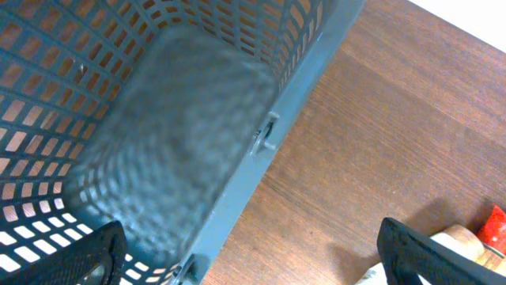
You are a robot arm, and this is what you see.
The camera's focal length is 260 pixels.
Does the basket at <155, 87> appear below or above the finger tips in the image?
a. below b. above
b
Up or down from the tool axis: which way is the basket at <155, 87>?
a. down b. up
a
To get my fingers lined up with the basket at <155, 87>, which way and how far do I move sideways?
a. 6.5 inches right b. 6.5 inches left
b
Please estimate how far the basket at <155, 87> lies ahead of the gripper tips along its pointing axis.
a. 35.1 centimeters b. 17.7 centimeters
a
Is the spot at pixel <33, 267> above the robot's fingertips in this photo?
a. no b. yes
a
